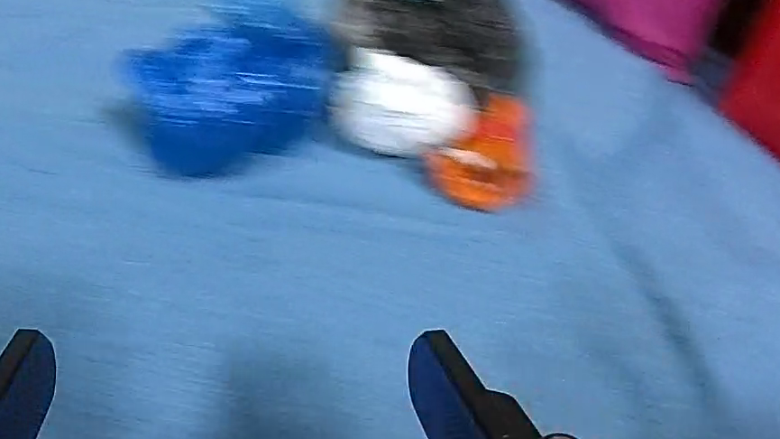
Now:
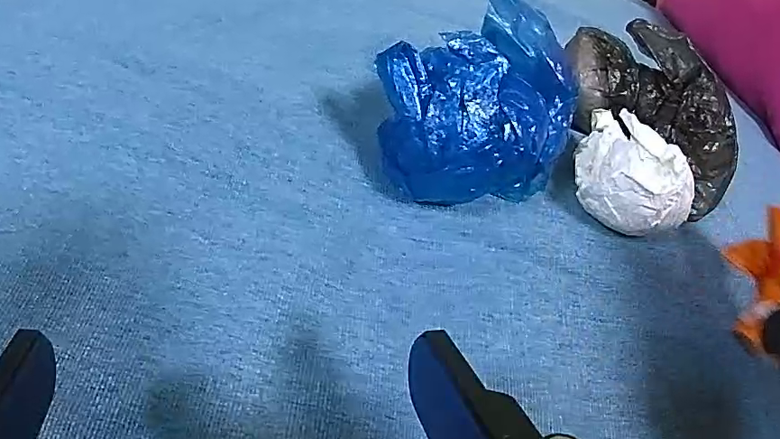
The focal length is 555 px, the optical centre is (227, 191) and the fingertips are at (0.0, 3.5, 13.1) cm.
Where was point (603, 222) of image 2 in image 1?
[376, 151]
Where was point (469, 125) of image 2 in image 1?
[210, 102]
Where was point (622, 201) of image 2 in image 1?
[384, 127]
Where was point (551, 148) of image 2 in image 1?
[305, 98]
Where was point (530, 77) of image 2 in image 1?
[270, 45]
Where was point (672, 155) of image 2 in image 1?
[427, 76]
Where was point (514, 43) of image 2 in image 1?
[243, 23]
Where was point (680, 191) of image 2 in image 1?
[445, 105]
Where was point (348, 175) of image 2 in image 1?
[124, 167]
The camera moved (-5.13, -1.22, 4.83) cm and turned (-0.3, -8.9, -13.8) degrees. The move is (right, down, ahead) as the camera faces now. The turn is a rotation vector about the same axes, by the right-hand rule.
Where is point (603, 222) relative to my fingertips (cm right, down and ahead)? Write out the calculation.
In image 1: (376, 151)
Lens distortion: too large to triangulate
Estimated depth ≈ 20.8 cm
Right of the camera ≈ 17.0 cm
Down from the camera ≈ 1.4 cm
Offset = (right, down, depth) − fingertips = (17.0, 1.4, 20.8) − (0.0, 3.5, 13.1) = (17.0, -2.1, 7.7) cm
Between the fingers? no
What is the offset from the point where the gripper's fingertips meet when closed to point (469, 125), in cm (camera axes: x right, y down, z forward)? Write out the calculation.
In image 1: (210, 102)
Lens distortion: too large to triangulate
Estimated depth ≈ 18.9 cm
Right of the camera ≈ 8.9 cm
Down from the camera ≈ -2.4 cm
Offset = (right, down, depth) − fingertips = (8.9, -2.4, 18.9) − (0.0, 3.5, 13.1) = (8.9, -5.9, 5.8) cm
Between the fingers? no
